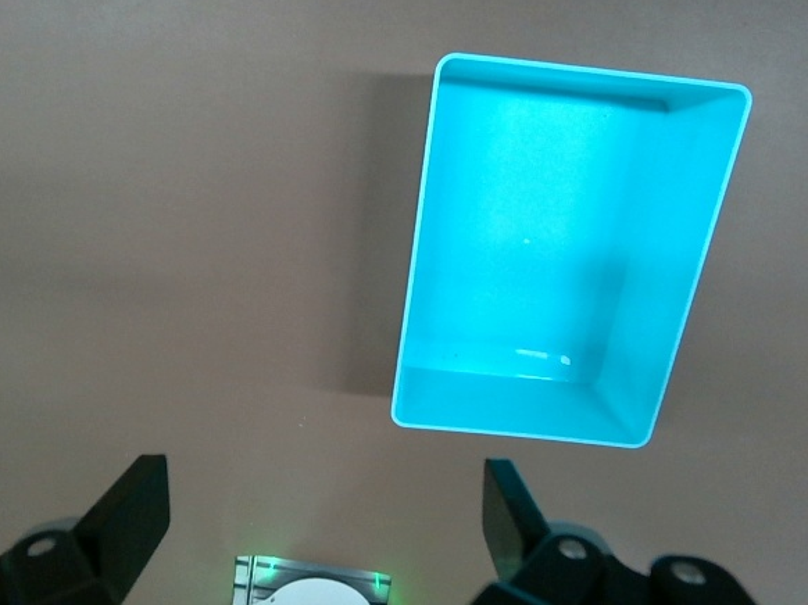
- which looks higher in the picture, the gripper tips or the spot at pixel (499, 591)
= the gripper tips
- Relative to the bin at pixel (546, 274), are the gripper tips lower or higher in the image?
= lower
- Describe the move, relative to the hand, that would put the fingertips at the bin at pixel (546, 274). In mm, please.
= right: 198 / up: 15 / forward: 388
